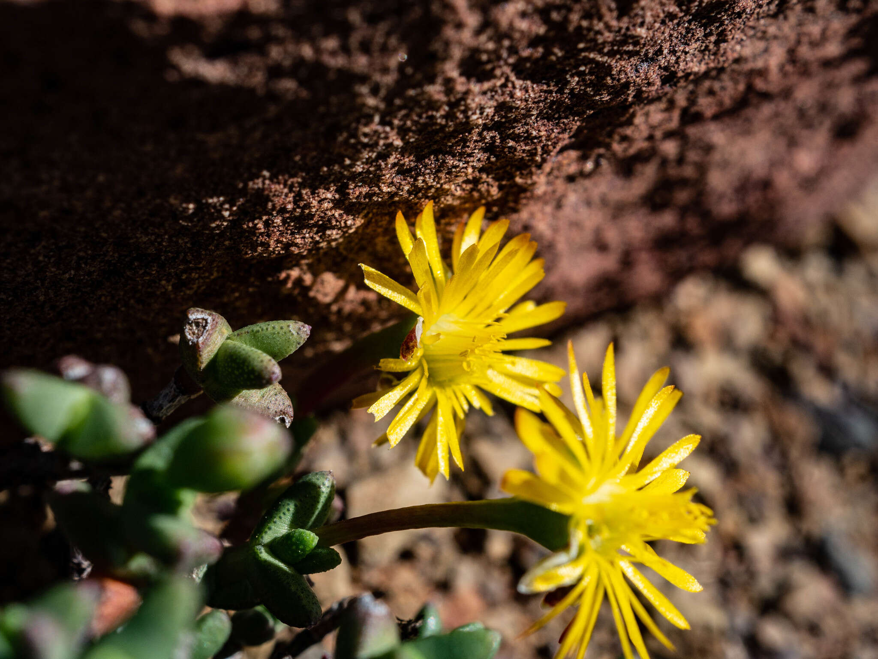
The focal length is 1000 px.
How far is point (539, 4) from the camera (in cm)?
8.1
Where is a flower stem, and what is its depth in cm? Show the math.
Pixel: (455, 518)
Edges: (314, 530), (566, 518)
Size in pixels = √((566 - 314)² + (530 - 518)²) = 252 px
Real size ≈ 2.2 cm
Depth = focal length × real size / size in pixels = 1000 × 2.2 / 252 = 8.7 cm
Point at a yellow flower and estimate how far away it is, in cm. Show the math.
Pixel: (462, 333)
Edges: (430, 478), (483, 210)
Size in pixels = √((483 - 430)² + (478 - 210)²) = 273 px
Real size ≈ 2.6 cm
Depth = focal length × real size / size in pixels = 1000 × 2.6 / 273 = 9.5 cm
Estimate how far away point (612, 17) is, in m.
0.087
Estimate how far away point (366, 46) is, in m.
0.076
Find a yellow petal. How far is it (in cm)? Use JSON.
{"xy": [609, 395], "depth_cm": 9.2}
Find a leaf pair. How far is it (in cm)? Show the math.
Pixel: (279, 557)
Edges: (244, 608), (330, 473)
Size in pixels = √((330 - 244)² + (608 - 473)²) = 160 px
Real size ≈ 1.4 cm
Depth = focal length × real size / size in pixels = 1000 × 1.4 / 160 = 8.8 cm
